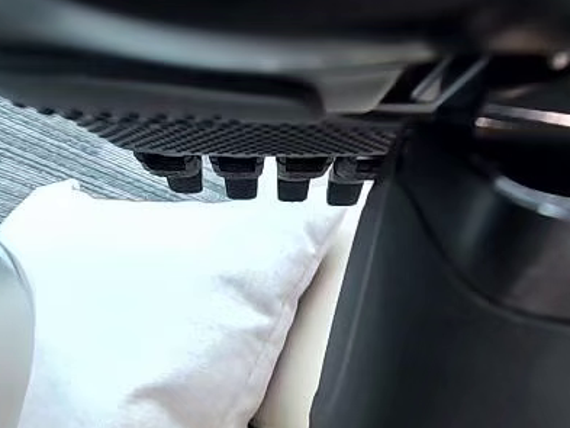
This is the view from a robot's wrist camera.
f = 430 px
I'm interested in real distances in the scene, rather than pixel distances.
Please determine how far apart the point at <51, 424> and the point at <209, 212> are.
170 mm
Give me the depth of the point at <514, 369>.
50 mm
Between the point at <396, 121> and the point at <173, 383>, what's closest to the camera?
The point at <396, 121>
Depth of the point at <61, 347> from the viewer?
284 mm
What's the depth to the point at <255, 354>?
264 mm
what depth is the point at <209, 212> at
311 mm
